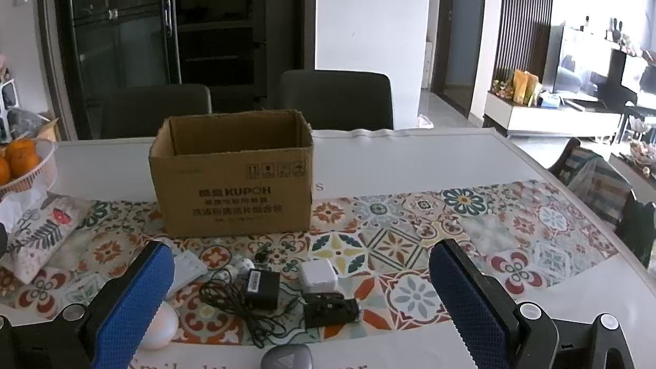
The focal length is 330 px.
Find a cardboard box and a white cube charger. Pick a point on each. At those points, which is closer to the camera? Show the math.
Cardboard box: at (226, 175), depth ≈ 43.4 cm
White cube charger: at (317, 275), depth ≈ 39.2 cm
Compare the depths: 39.2 < 43.4
Answer: white cube charger
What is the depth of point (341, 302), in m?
0.341
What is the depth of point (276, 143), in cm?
56.1
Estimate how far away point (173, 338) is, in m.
0.322
